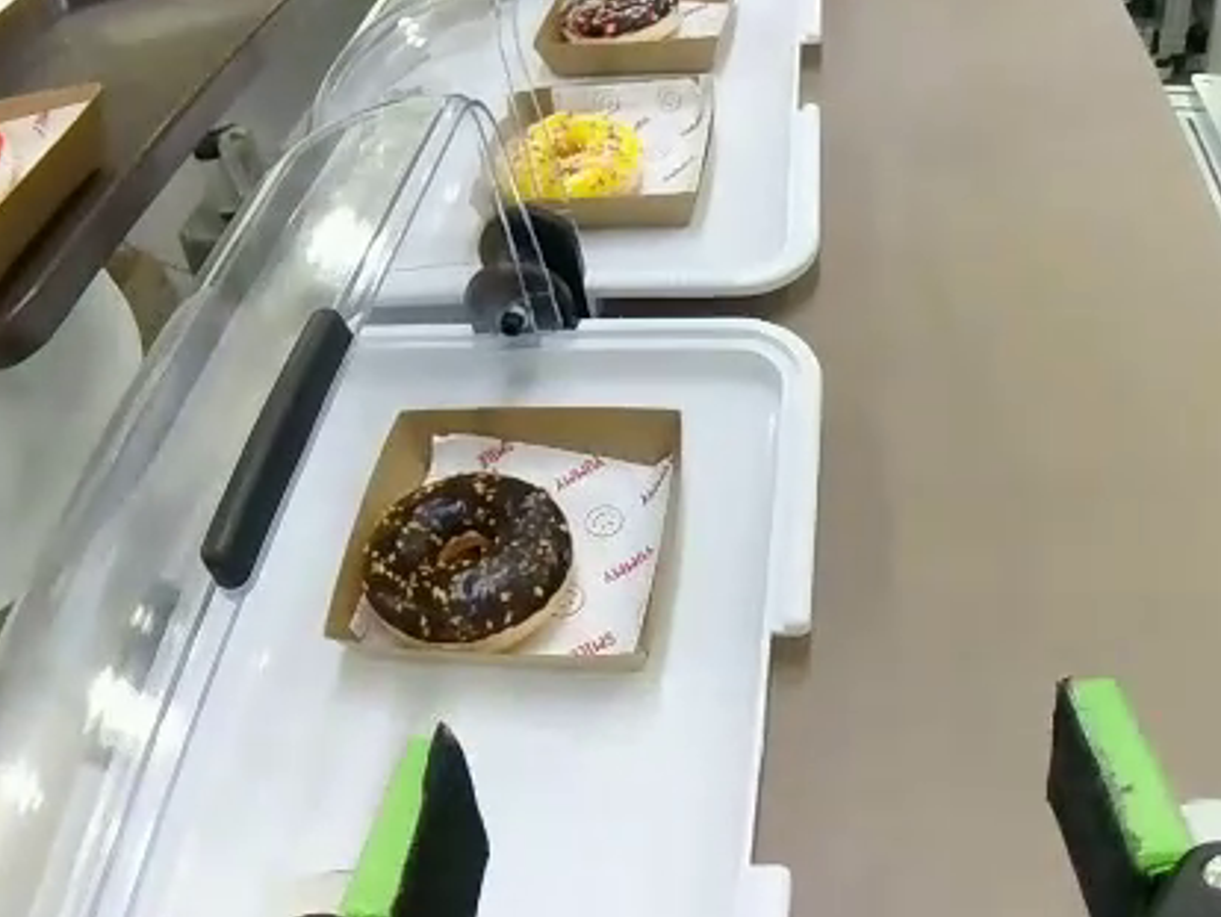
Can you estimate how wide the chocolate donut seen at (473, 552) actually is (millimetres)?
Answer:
89 millimetres
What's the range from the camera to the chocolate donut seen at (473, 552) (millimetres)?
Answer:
451 millimetres
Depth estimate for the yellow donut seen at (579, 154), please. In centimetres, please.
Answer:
65.2 centimetres
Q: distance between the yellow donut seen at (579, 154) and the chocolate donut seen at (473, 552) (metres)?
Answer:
0.301 metres
